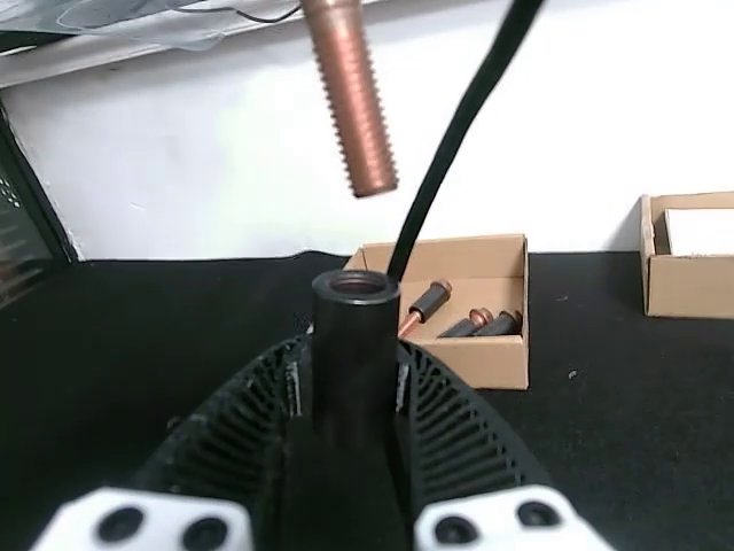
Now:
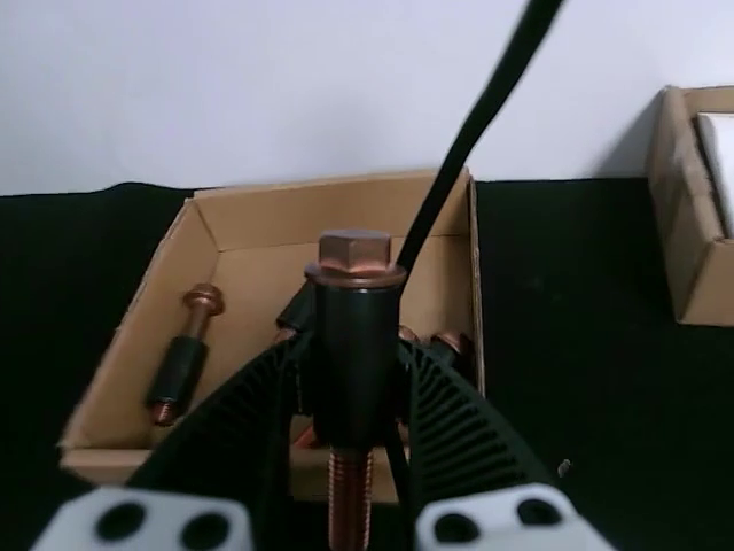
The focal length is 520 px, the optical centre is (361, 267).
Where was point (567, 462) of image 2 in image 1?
[560, 377]
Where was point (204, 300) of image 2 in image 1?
hidden
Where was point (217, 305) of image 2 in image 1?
hidden
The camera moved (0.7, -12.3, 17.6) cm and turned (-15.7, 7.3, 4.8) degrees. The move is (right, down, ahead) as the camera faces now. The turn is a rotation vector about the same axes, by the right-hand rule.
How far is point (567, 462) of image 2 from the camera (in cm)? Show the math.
In image 1: (560, 377)
Lens distortion: small
Corrected for the turn = (560, 377) rotated by (15.7, -7.3, -4.8) degrees = (487, 218)
Shift in y = 218 − 462 = -244 px
Pixels from centre = 218 − 267 = -49 px
Depth = (focal length × move down − pixels from centre × move ahead) / shift = (520 × (-12.3) − (-49) × 17.6) / (-244) = (-6396 − (-862.4)) / (-244) = -5533.6 / (-244) = 22.7 cm
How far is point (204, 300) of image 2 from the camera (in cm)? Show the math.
In image 1: hidden, so can't triangulate
Depth ≈ 34.4 cm
